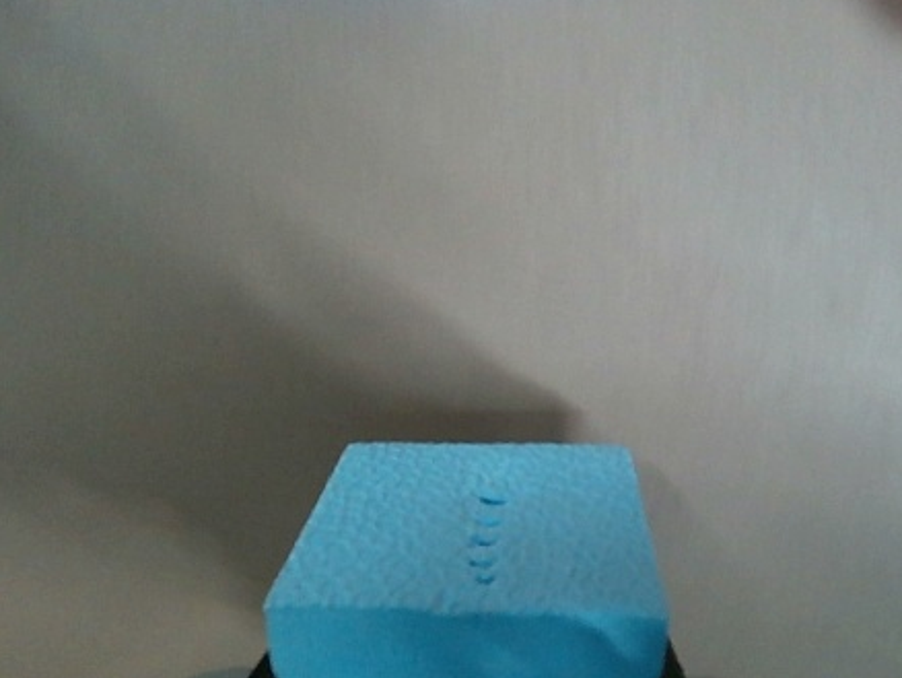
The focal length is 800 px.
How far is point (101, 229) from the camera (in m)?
0.170
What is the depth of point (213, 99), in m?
0.164
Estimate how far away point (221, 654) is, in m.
0.199
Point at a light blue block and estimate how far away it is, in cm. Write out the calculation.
Position in the image: (468, 606)
Edge pixels: (268, 642), (666, 642)
Apparent size = 666 − 268 = 398 px
True size ≈ 5.6 cm
Depth = focal length × true size ÷ apparent size = 800 × 5.6 ÷ 398 = 11.3 cm
